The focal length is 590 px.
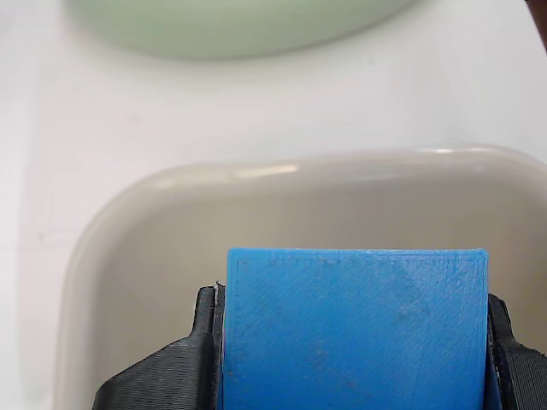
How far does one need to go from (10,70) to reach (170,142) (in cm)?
15.5

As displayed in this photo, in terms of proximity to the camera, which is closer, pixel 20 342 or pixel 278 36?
pixel 20 342

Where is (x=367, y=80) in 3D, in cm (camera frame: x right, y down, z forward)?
(4.4, -7.2, 32.5)

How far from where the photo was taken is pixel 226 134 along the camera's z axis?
31.8cm

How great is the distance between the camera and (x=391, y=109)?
12.37 inches

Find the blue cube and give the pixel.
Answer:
(354,329)

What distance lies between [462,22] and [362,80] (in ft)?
0.269

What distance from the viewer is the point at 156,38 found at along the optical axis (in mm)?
358

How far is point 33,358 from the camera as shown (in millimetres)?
272

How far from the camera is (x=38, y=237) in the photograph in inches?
11.95

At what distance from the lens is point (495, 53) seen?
32.6cm

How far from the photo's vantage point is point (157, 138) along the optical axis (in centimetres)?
32.3

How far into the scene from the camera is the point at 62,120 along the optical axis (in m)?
0.338

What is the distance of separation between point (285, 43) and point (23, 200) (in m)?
0.184

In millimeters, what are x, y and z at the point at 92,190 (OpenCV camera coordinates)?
(-110, -10, 313)

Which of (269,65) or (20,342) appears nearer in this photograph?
(20,342)

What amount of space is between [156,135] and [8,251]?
111 millimetres
